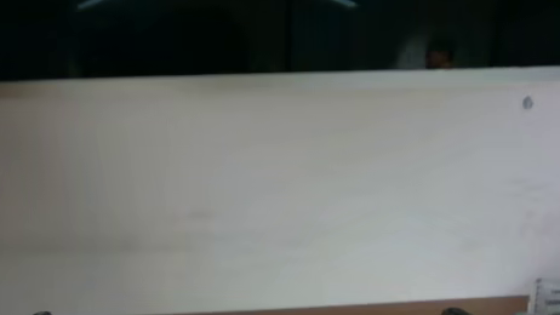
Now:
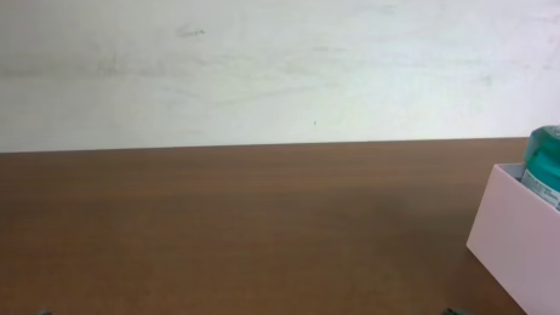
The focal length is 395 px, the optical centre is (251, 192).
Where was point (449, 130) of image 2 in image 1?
[442, 291]
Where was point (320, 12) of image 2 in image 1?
[314, 196]
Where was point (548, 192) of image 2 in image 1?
out of view
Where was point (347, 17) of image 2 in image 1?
[337, 199]
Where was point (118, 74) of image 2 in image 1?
[136, 250]
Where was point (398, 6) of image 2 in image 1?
[379, 189]
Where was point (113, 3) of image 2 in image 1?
[137, 193]
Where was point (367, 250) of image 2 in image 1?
out of view
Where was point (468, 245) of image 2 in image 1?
out of view
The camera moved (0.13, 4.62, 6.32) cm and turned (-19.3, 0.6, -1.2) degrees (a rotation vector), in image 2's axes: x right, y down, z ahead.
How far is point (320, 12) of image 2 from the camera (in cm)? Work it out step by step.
Match in image 1: (314, 196)
Lens distortion: small
Without the rotation = (314, 196) rotated by (19.3, -0.6, 1.2) degrees = (314, 60)
Disparity in y = 60 - 12 = 48 px
Pixels from centre = 60 - 192 = -132 px
Depth = (focal length · move down - pixels from centre · move ahead) / disparity = (395 · 4.62 - (-132) · 6.32) / 48 = (1824.9 - (-834.24)) / 48 = 2659.14 / 48 = 55.4 cm
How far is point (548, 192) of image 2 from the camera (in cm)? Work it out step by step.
Match in image 1: out of view, so can't triangulate
Depth by eye ≈ 30.7 cm
